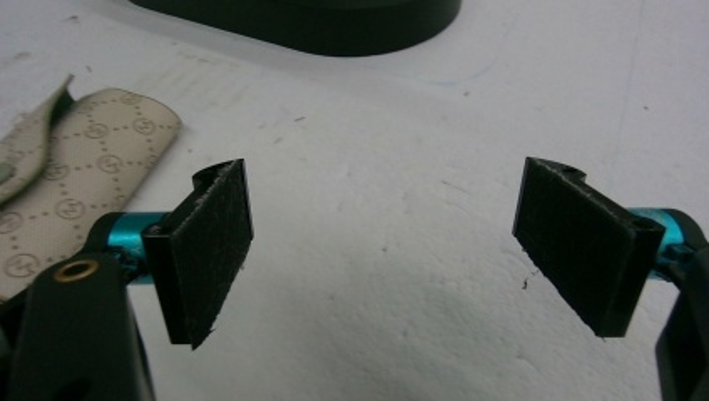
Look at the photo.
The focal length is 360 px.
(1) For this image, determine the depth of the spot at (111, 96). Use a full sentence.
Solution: In camera coordinates, the spot at (111, 96) has a depth of 6.7 inches.
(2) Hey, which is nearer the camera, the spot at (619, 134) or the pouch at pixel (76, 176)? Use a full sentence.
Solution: Of the spot at (619, 134) and the pouch at pixel (76, 176), the one in front from the camera's view is the pouch at pixel (76, 176).
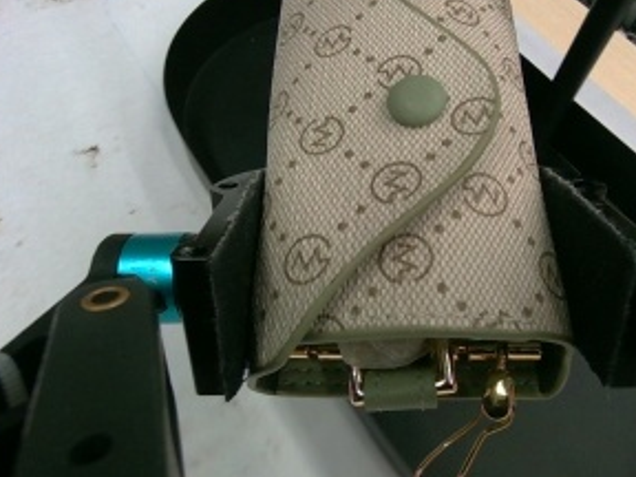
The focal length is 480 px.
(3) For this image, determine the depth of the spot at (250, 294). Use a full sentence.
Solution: In camera coordinates, the spot at (250, 294) has a depth of 3.8 inches.
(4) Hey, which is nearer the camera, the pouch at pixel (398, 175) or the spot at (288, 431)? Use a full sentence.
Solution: Of the pouch at pixel (398, 175) and the spot at (288, 431), the one in front from the camera's view is the pouch at pixel (398, 175).
